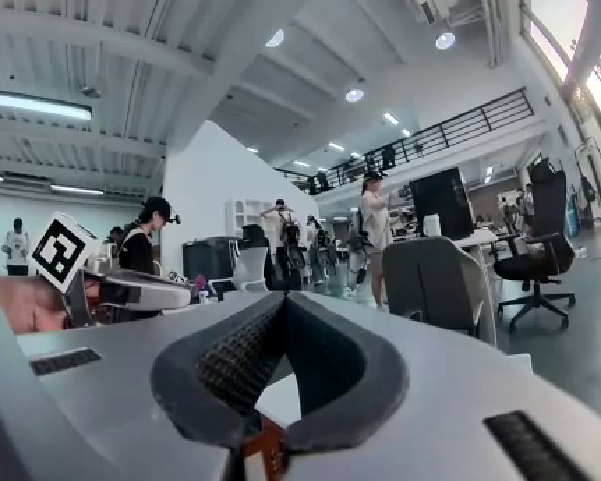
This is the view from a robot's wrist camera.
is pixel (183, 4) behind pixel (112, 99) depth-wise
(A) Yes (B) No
B
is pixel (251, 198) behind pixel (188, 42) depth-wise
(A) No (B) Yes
B
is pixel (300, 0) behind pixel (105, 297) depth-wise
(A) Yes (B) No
A
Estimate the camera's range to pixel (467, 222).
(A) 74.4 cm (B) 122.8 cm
B
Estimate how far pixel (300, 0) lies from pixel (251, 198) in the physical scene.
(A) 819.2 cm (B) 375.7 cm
B
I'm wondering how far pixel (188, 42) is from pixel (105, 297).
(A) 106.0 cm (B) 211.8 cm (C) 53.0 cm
B
